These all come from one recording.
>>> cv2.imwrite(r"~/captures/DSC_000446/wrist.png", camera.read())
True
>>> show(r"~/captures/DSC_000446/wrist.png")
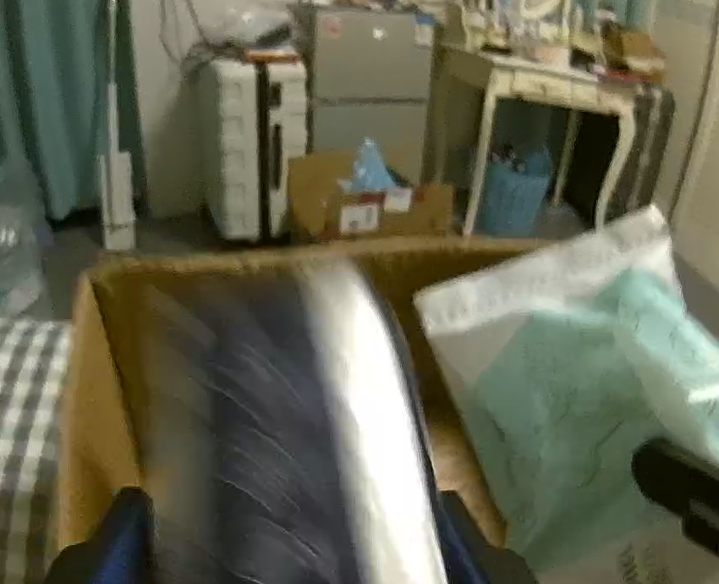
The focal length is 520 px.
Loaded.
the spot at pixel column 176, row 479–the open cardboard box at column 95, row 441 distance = 5 cm
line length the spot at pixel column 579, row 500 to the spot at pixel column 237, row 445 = 11 cm
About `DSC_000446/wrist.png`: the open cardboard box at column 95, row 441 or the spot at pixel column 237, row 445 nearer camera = the spot at pixel column 237, row 445
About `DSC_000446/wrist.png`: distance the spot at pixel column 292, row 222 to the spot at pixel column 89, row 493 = 155 cm
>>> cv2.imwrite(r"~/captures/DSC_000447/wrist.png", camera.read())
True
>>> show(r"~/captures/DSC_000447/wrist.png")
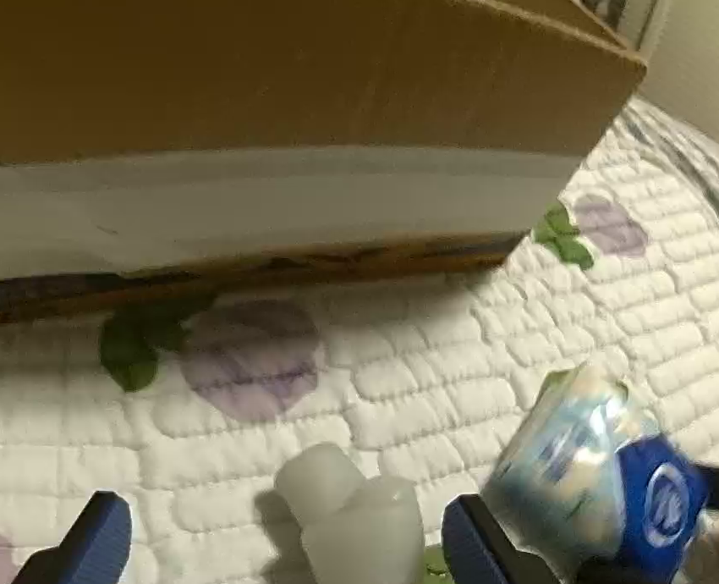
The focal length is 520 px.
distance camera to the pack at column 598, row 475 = 14 cm
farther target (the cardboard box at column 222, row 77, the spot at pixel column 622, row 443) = the spot at pixel column 622, row 443
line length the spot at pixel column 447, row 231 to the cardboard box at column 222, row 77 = 10 cm
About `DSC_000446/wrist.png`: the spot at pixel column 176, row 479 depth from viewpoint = 10 cm
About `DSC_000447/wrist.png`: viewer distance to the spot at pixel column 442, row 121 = 13 cm
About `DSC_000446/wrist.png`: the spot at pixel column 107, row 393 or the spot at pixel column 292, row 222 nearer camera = the spot at pixel column 107, row 393
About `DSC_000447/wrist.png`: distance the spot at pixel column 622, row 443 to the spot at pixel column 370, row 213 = 11 cm
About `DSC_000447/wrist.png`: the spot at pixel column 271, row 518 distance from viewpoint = 13 cm
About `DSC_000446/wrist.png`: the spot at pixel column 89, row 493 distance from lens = 12 cm
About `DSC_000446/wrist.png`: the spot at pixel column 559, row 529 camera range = 14 cm
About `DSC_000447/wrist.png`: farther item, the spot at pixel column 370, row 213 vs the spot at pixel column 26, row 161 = the spot at pixel column 370, row 213
